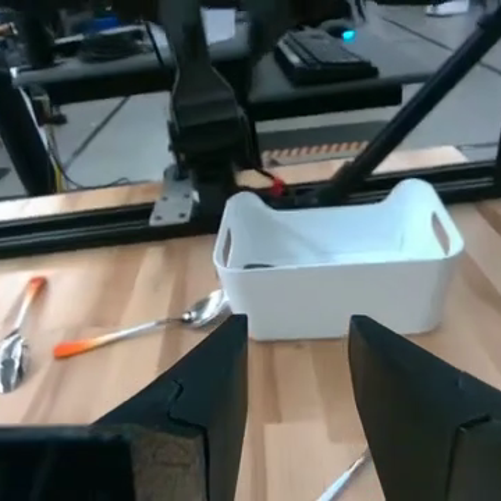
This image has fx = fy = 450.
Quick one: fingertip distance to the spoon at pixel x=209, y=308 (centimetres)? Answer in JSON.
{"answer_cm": 31.6}
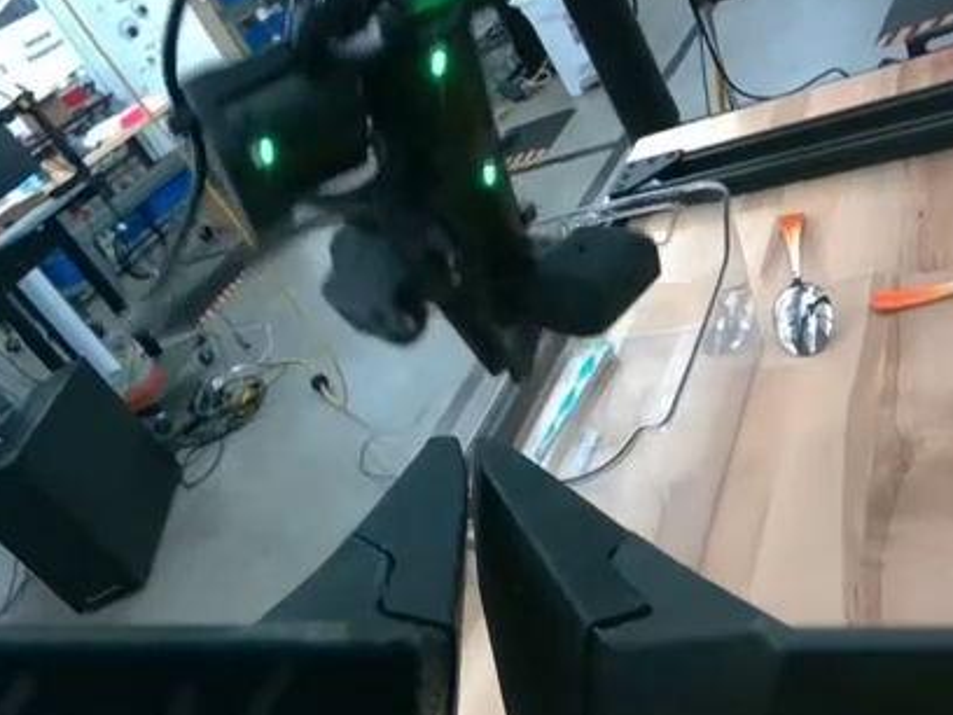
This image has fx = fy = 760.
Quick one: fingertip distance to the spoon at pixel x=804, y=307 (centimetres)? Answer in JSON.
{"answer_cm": 44.9}
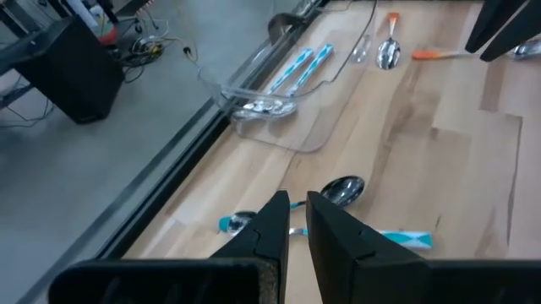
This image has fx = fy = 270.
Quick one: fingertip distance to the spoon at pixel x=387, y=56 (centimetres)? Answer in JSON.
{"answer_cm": 40.5}
